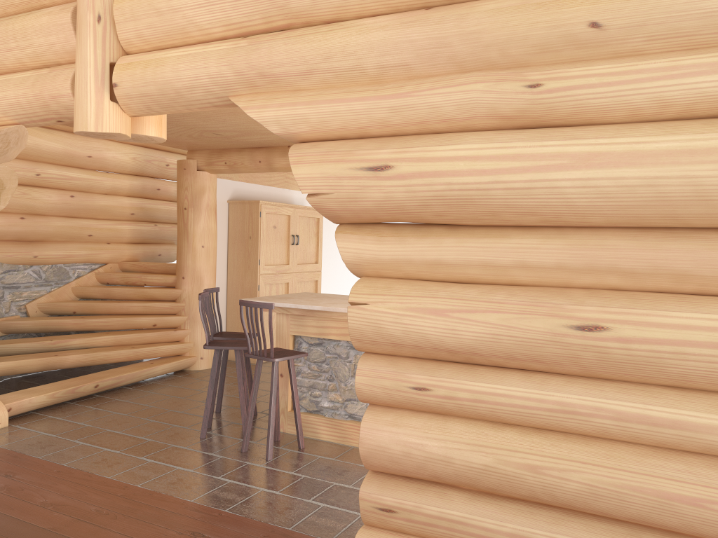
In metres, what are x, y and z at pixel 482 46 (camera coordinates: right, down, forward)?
(0.65, -1.18, 3.28)

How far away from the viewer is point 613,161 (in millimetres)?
2935

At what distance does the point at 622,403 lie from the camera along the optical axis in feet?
9.85

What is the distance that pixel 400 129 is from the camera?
11.8 ft

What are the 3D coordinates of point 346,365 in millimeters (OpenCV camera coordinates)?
(-118, 879, 5669)

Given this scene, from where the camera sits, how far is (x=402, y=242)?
361cm

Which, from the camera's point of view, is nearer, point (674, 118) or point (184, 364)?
point (674, 118)

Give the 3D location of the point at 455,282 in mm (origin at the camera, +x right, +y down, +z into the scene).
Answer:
(551, 78, 3557)

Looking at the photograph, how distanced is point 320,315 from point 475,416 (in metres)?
2.52

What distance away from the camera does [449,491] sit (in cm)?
350

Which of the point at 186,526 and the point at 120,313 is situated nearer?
the point at 186,526

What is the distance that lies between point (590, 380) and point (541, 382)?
0.24 m

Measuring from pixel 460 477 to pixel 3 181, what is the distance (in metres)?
4.98

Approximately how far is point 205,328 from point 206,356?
3216mm

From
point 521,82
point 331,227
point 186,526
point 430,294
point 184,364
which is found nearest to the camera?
point 521,82

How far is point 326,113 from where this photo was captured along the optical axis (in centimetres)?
375

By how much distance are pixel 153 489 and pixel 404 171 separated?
296cm

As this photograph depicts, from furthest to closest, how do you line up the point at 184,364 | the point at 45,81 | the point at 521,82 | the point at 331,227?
the point at 331,227 → the point at 184,364 → the point at 45,81 → the point at 521,82

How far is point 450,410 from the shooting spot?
11.2 feet

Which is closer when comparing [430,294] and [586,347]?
[586,347]

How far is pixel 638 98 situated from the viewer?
9.74 ft

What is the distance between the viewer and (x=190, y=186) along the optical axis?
337 inches

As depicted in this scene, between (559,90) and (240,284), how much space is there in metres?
6.84
